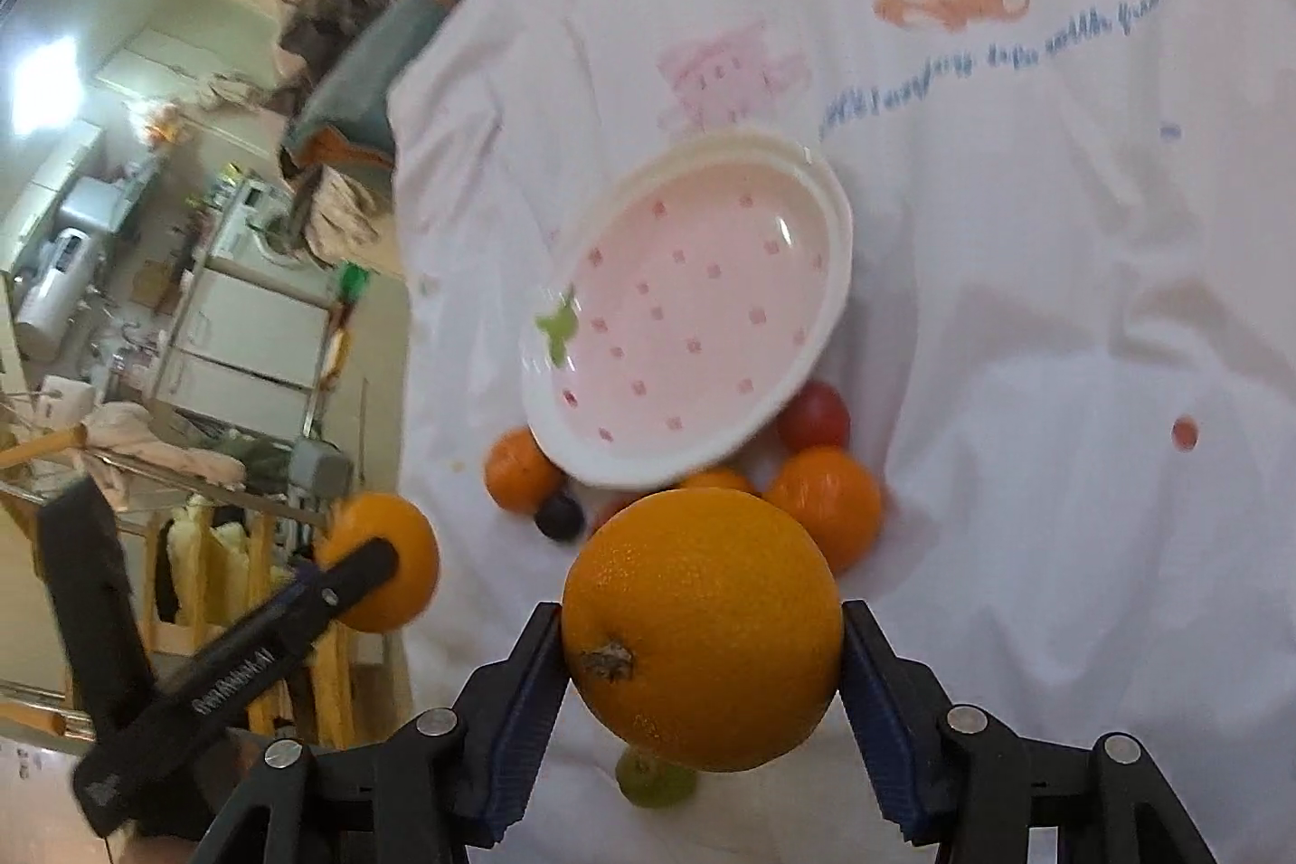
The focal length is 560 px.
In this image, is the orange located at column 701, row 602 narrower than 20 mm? Nope
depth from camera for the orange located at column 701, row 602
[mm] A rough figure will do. Seen from the camera, the orange located at column 701, row 602 lies at a depth of 93 mm.
